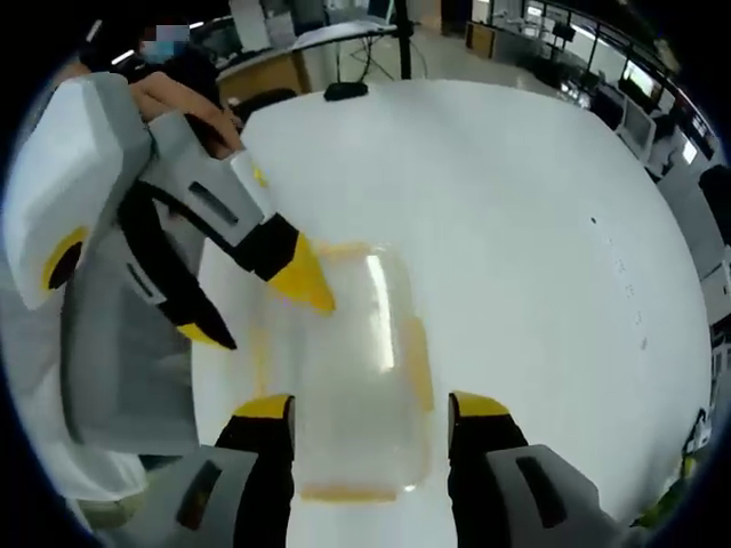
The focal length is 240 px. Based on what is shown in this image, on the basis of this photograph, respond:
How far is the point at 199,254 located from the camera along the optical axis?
0.941ft

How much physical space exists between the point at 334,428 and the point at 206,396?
15.3 cm

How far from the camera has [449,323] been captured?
0.21 metres

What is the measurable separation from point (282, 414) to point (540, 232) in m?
0.32

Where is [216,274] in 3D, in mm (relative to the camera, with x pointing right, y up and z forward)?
(-195, 8, 263)

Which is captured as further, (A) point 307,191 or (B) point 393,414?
(A) point 307,191

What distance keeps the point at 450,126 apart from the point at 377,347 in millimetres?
382

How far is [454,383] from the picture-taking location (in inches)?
7.61

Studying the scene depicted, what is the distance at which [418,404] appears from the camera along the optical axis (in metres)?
0.19

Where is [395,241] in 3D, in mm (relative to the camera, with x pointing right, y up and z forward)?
(28, 42, 255)

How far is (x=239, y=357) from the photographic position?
220mm

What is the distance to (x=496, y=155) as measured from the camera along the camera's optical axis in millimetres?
305

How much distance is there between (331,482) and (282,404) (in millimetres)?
158

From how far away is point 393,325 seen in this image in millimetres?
220

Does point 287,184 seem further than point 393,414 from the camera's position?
Yes

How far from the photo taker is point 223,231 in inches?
3.17

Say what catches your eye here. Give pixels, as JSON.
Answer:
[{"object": "clear container", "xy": [366, 365]}]

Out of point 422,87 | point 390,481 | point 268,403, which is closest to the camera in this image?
point 268,403
